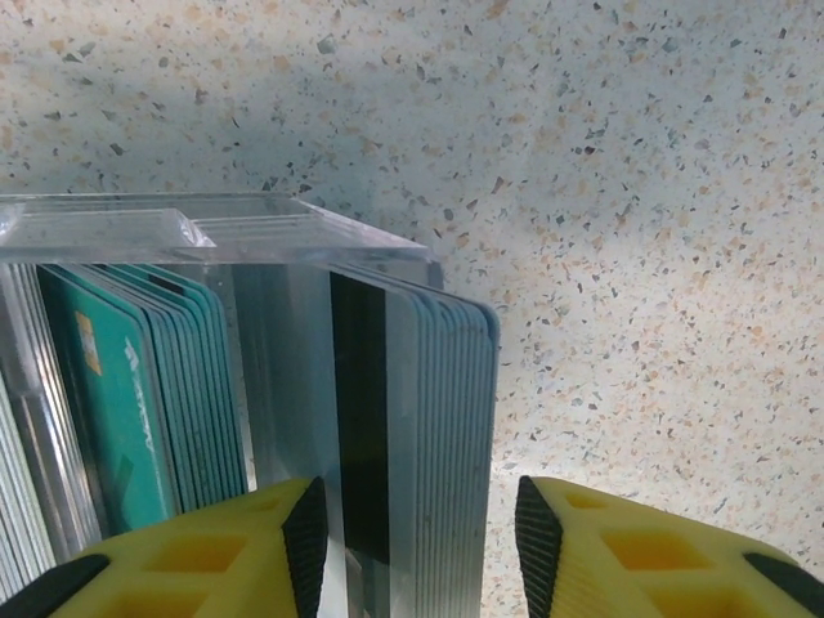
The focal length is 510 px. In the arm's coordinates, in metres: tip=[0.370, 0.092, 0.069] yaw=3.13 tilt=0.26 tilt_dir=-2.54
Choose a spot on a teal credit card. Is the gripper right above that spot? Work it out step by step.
Teal credit card: pixel (104, 334)
Going straight down, the gripper lands at: (421, 501)
Offset right in the image ≈ -0.048 m
Offset up in the image ≈ 0.035 m
Image right, in the arm's axes = (cos(yaw), sin(yaw)) = (cos(3.13), sin(3.13)) = (-1.000, 0.012)
Image up, in the arm's axes = (-sin(yaw), cos(yaw)) = (-0.012, -1.000)
Move = offset right × image right + offset up × image up = -0.048 × (-1.000, 0.012) + 0.035 × (-0.012, -1.000) = (0.048, -0.036) m
Target = tip + move = (0.370, 0.092) + (0.048, -0.036) = (0.418, 0.056) m
Distance to move = √(0.048² + (-0.036)²) = 0.060 m
Lined up (within 0.02 m)? 0.060 ≥ 0.02, so no
